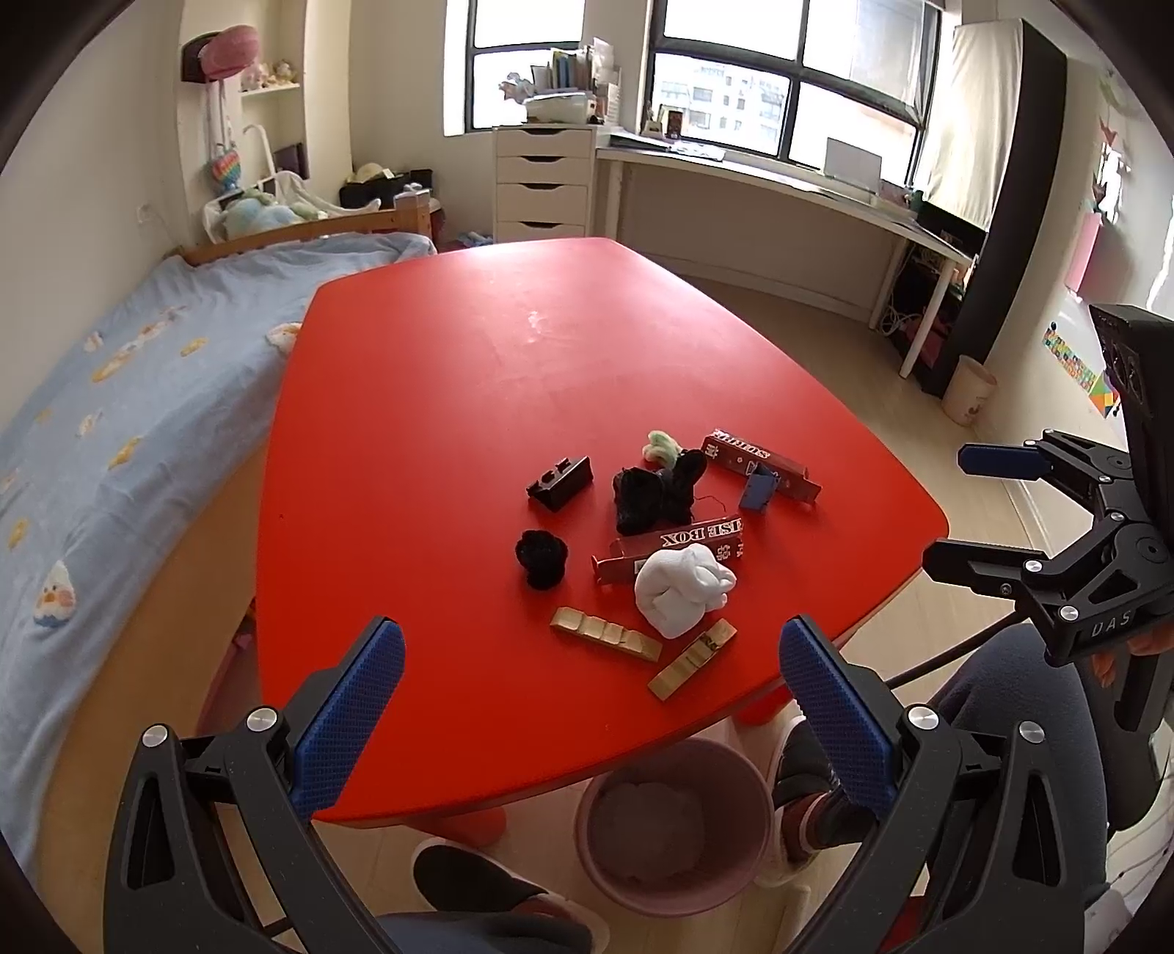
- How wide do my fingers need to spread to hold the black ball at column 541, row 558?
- Looks like 2.8 cm.
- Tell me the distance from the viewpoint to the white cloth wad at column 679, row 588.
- Around 20.8 cm.
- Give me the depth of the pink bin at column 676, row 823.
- 50.2 cm.
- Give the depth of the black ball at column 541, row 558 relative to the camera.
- 24.2 cm.
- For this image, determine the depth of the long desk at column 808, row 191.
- I'd say 107.6 cm.
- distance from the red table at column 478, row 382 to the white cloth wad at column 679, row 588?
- About 26.6 cm, straight-line.
